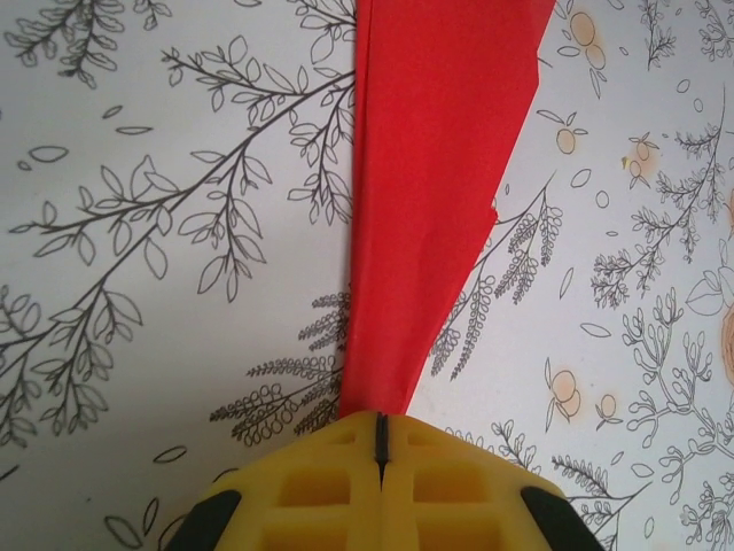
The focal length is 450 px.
How long would a straight line from point (x=101, y=416) to the red paper at (x=430, y=172) be? -> 8.4cm
how far away is point (x=24, y=487) from the camera in this shot -> 6.9cm
What's the depth of the red paper at (x=430, y=172) in this frame? -> 10.8cm
Which is farther away in this picture, point (x=22, y=525) or point (x=704, y=499)? -> Point (x=704, y=499)
